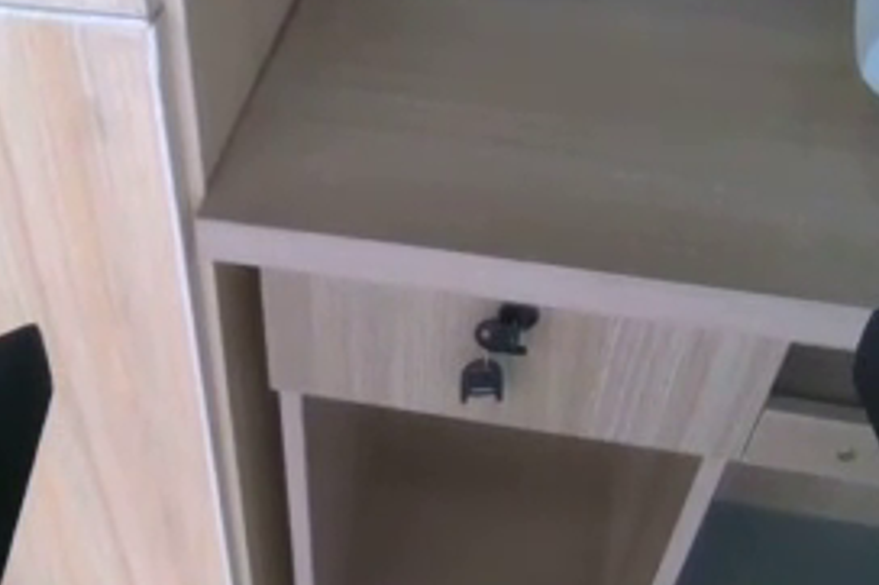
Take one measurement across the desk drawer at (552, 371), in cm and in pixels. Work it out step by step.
Real size ≈ 26.2 cm
Opposite edges: (266, 331), (743, 398)
Apparent size = √((743 − 266)² + (398 − 331)²) = 482 px
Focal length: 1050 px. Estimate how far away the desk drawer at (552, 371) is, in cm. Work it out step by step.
Depth = focal length × real size ÷ apparent size = 1050 × 26.2 ÷ 482 = 57.1 cm
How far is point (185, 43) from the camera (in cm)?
47.2
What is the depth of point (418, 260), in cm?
51.4
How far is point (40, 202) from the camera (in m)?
0.525
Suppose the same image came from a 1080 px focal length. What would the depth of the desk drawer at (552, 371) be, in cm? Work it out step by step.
Depth = focal length × real size ÷ apparent size = 1080 × 26.2 ÷ 482 = 58.7 cm
